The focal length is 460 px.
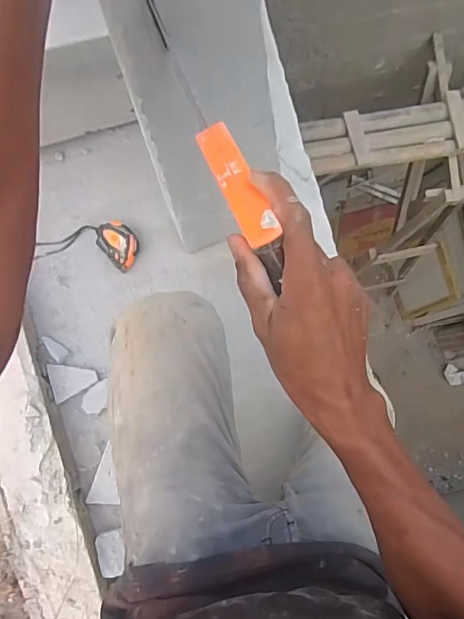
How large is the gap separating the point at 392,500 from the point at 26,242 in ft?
0.88

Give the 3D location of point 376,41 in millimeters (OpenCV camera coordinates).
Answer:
(694, -1202, 2421)

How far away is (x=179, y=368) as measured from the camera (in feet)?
1.59

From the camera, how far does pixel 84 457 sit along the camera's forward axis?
77.1cm

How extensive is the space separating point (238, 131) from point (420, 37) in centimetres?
233.5

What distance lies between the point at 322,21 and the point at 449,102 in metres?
0.66

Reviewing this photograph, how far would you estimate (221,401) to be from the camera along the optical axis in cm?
51.5

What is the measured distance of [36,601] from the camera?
66.7cm

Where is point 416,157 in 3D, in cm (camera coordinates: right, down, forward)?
(88.5, -67.7, 229.7)

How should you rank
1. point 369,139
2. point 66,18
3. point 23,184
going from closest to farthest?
point 23,184
point 66,18
point 369,139

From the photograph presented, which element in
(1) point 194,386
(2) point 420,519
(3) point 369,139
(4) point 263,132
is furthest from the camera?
(3) point 369,139

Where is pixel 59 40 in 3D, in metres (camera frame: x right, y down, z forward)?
(-0.203, -0.307, 0.662)

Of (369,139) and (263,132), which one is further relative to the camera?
(369,139)

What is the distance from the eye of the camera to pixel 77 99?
83.3cm

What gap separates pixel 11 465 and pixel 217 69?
0.61 m

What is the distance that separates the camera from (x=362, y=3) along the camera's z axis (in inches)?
86.08

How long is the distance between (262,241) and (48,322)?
24.85 inches

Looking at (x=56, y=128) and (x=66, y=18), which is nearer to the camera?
(x=66, y=18)

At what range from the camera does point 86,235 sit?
0.85 meters

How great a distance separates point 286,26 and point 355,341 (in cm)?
225.6

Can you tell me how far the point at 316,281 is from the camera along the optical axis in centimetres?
28.7

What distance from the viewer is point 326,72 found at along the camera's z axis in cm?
258.2

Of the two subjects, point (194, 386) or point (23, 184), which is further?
point (194, 386)
